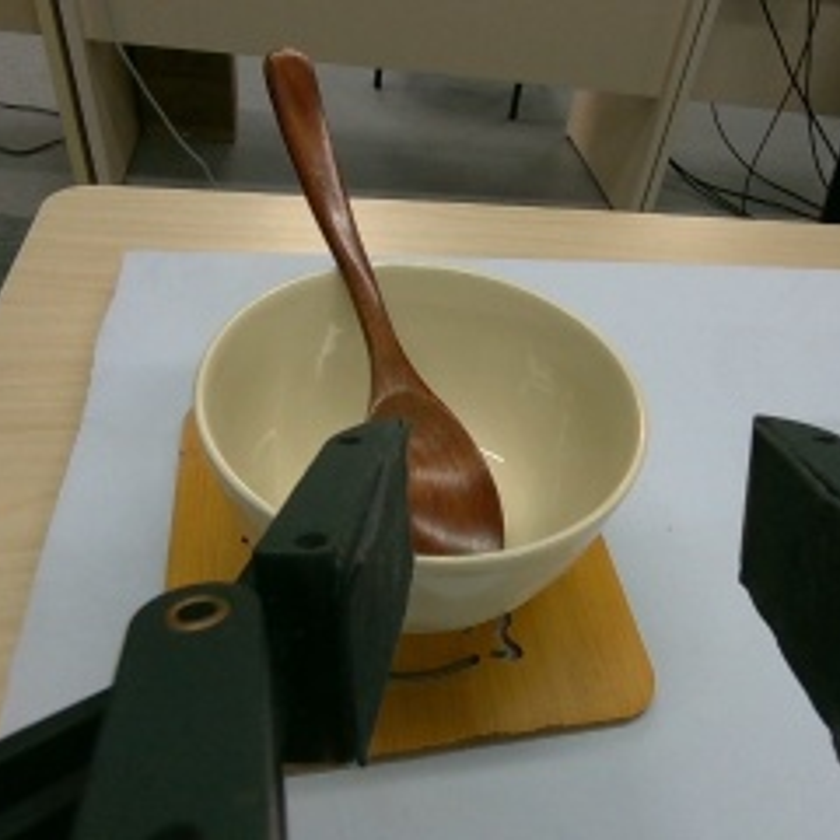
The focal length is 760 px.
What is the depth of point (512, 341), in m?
0.255
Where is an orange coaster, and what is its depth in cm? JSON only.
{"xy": [540, 673], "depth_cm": 22.3}
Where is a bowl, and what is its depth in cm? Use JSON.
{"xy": [526, 372], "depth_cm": 25.6}
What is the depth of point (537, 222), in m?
0.471
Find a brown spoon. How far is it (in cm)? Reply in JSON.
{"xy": [453, 491], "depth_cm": 22.1}
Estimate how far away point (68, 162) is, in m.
1.659
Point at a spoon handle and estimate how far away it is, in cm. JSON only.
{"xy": [288, 64], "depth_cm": 24.1}
